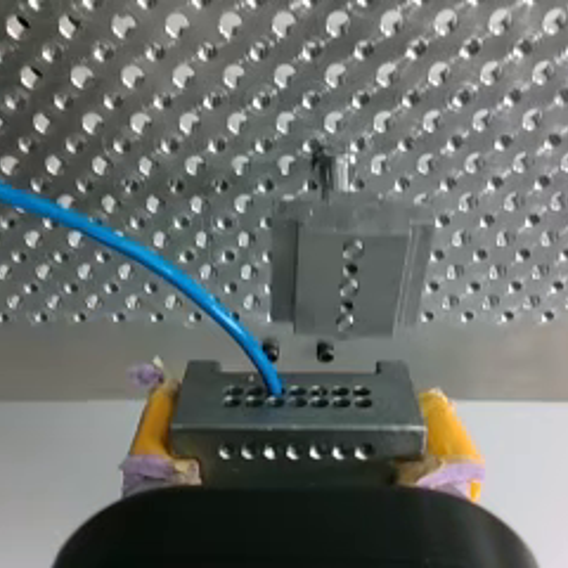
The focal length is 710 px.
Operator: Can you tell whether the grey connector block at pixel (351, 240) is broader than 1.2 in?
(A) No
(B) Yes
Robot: B
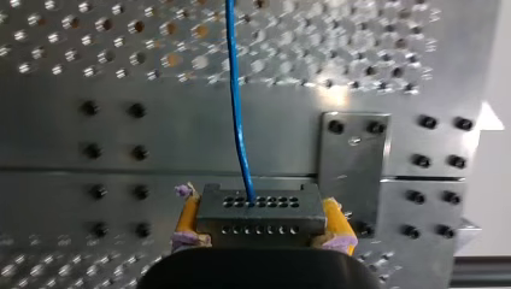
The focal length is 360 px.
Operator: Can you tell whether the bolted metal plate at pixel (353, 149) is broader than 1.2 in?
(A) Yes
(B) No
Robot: A
